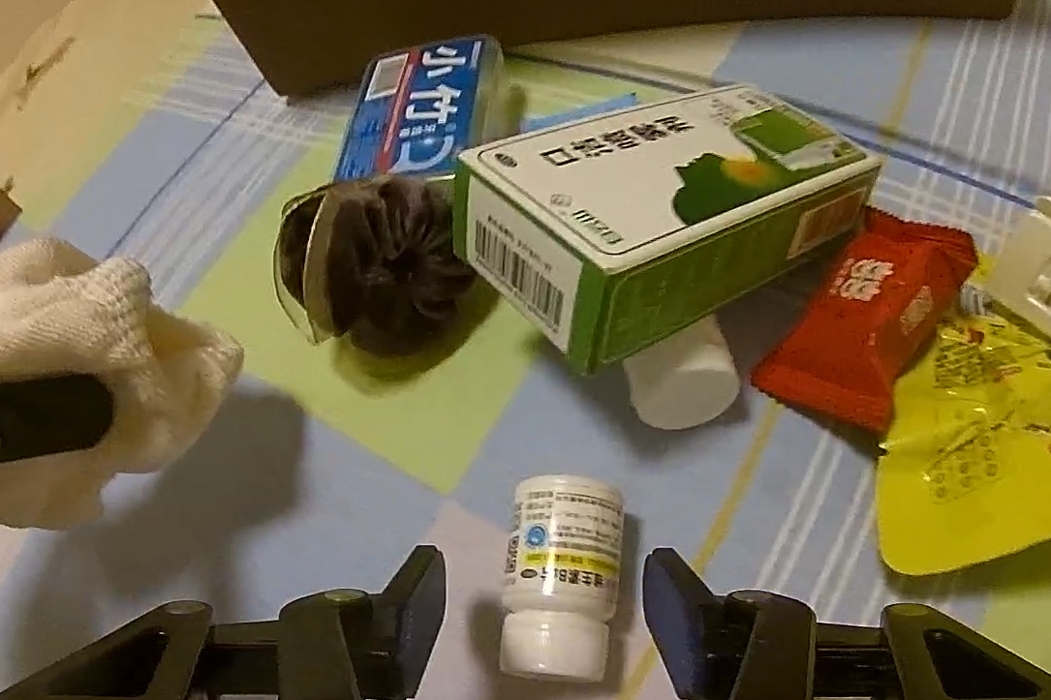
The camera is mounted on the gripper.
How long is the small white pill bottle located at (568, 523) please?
It's about 4.7 centimetres long.

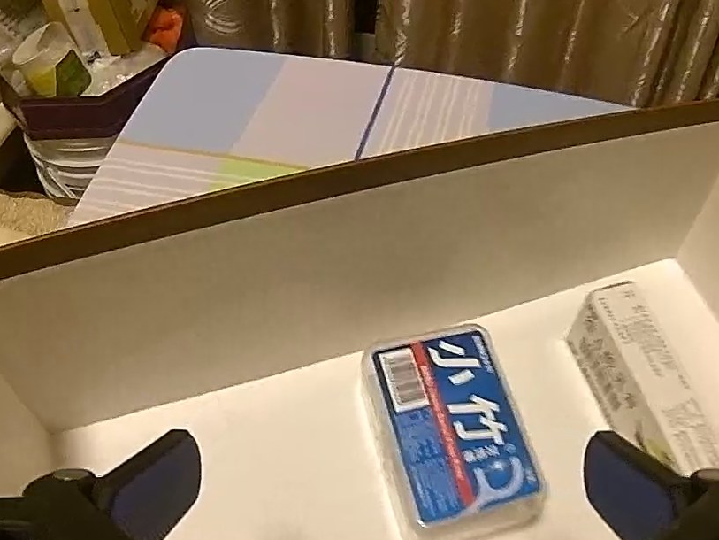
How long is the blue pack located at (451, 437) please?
It's about 8.3 centimetres long.

